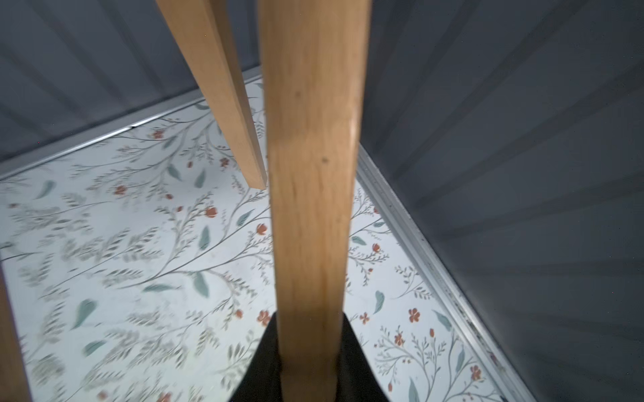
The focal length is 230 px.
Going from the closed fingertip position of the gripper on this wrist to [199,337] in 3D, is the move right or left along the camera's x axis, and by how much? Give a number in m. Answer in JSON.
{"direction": "left", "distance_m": 0.134}

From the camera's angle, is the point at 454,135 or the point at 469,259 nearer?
the point at 454,135

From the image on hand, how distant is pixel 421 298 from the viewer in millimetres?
313

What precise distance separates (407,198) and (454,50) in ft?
0.648

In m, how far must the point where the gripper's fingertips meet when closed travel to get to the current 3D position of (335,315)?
0.040

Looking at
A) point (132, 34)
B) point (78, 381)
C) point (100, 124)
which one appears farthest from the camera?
point (100, 124)

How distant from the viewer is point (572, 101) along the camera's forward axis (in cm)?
16.4

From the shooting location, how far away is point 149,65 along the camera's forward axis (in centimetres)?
32.6

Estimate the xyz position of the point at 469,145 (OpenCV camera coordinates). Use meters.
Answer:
(0.170, -0.052, 0.242)

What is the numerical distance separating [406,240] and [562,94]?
0.739 feet

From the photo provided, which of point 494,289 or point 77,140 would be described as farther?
point 77,140

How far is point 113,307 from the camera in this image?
0.267m

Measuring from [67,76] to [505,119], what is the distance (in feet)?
1.615

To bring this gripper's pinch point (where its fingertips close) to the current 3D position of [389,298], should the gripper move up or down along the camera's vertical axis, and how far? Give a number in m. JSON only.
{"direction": "down", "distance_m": 0.079}

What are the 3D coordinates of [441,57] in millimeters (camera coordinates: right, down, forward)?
(131, -132, 227)

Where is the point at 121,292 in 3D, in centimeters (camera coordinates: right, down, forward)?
(-23.0, 10.8, 27.2)

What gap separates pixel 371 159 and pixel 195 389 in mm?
374

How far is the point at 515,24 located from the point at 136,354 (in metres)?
0.465

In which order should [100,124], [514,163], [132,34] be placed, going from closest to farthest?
[514,163] → [132,34] → [100,124]

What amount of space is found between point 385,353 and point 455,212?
19.2 centimetres

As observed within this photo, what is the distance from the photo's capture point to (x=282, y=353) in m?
0.067

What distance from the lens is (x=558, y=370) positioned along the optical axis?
0.865 ft

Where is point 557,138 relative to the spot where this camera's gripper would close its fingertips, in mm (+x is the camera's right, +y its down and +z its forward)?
(195, -94, 85)

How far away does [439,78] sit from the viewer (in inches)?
9.38

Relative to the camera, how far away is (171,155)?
0.335 m

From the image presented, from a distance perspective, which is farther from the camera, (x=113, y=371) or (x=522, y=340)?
(x=522, y=340)

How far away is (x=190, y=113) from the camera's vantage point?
362 millimetres
